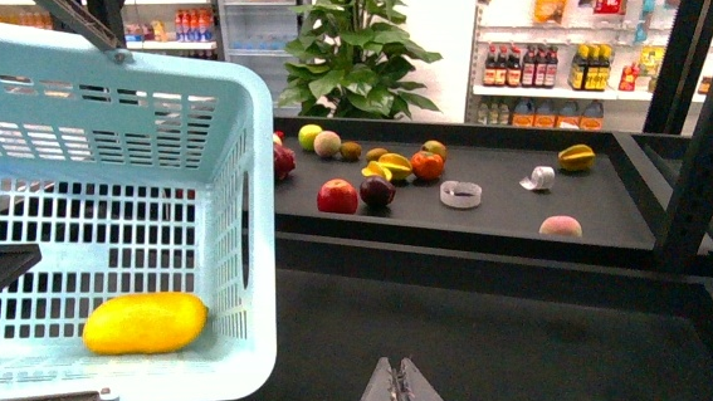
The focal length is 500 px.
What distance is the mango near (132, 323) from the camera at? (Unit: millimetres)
It's about 493 millimetres away.
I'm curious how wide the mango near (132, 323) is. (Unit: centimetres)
Looks like 6.1 centimetres.
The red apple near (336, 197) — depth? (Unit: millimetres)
It's roughly 1107 millimetres from the lens.
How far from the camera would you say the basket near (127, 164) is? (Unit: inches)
Around 21.5 inches.
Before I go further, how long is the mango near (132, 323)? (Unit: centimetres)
Probably 11.7 centimetres.
